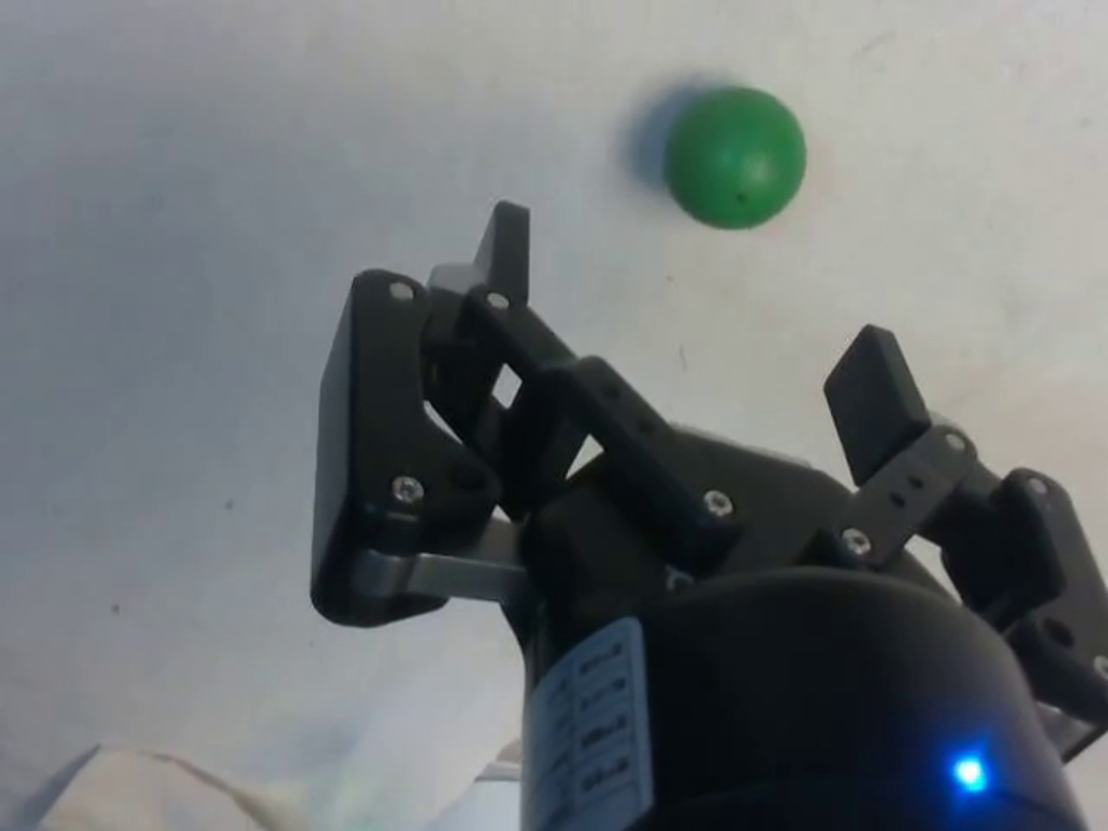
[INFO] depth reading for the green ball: 32 centimetres
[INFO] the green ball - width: 4 centimetres
